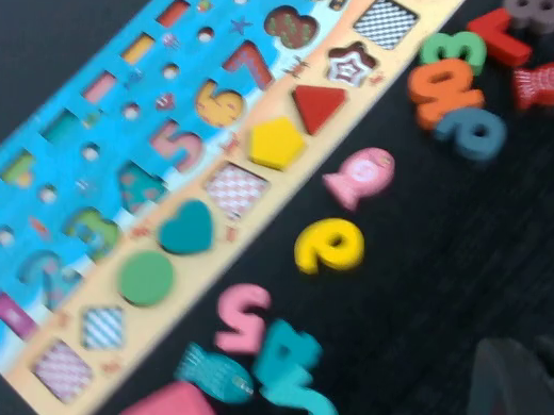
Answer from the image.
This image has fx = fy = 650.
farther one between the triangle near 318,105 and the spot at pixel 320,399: the triangle near 318,105
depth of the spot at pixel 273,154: 40.2 cm
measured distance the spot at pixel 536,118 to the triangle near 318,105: 13.1 cm
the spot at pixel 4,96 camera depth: 49.8 cm
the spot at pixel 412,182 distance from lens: 38.8 cm
